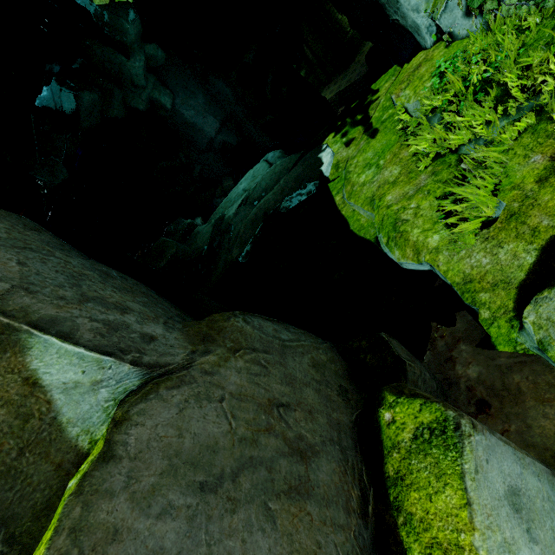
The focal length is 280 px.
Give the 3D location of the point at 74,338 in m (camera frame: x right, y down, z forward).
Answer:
(-1.12, 0.34, 1.53)

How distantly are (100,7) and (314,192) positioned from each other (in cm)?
1545

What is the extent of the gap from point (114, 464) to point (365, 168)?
6.30m

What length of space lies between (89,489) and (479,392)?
2994mm

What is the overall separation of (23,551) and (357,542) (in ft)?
5.08

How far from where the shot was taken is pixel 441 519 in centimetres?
134

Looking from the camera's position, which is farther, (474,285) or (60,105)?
(60,105)

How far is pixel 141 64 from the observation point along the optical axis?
15.5m

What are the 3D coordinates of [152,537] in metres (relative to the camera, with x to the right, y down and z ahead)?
(-0.47, 0.98, 1.05)

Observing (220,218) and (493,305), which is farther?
(220,218)

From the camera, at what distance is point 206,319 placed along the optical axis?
2496mm

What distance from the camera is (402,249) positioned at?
3.97 metres

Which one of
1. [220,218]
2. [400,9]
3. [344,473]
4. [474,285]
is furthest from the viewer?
[220,218]

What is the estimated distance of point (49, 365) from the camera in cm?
145

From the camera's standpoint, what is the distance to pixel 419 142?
412 centimetres

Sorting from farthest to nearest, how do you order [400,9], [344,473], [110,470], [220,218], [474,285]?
[220,218] → [400,9] → [474,285] → [344,473] → [110,470]

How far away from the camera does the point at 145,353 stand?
5.57ft

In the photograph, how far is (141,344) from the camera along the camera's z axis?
176cm

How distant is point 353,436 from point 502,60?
4386 mm

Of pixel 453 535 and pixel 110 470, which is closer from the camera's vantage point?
pixel 110 470

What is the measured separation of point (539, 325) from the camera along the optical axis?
7.22 ft

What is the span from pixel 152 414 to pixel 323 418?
1.25 metres

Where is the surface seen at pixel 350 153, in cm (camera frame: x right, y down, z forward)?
(197, -334, 745)
